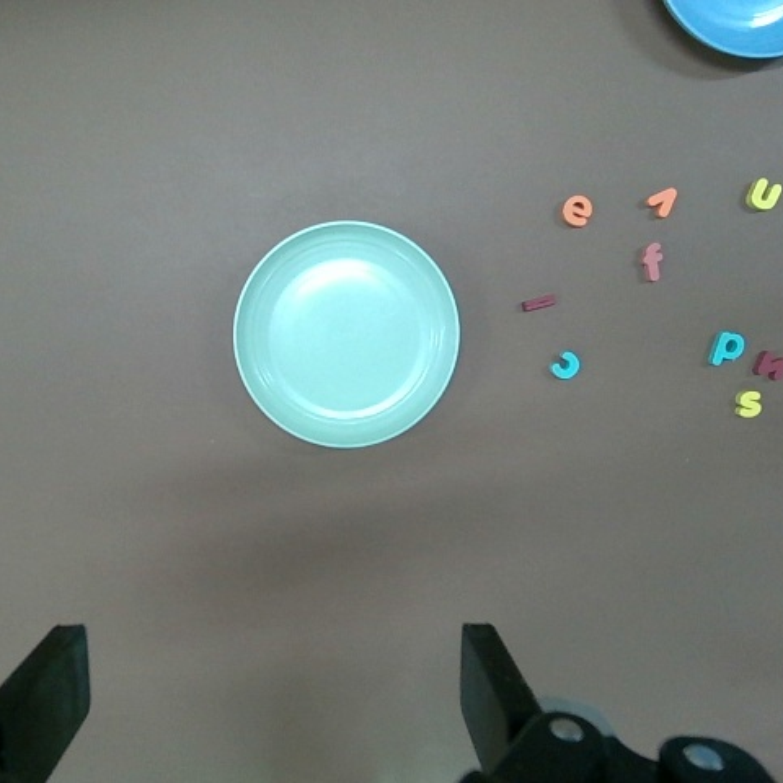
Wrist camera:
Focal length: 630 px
How far is the blue plate located at (346, 335) from the fingertips, broken down into sideways, up-down and forward-back?
Options: 37 mm right, 83 mm down, 416 mm forward | 37 mm left, 83 mm up, 416 mm forward | 37 mm left, 83 mm down, 416 mm forward | 37 mm right, 83 mm up, 416 mm forward
37 mm right, 83 mm up, 416 mm forward

